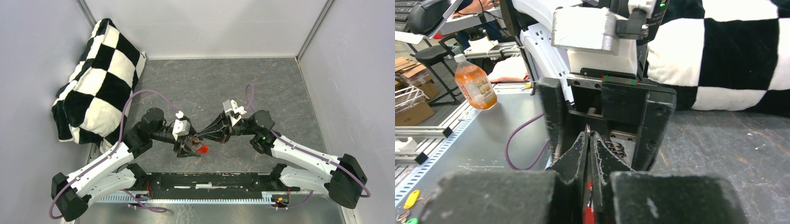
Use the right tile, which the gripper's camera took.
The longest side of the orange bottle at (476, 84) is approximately 20.3 centimeters.
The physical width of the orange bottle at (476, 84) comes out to 10.1 centimeters.
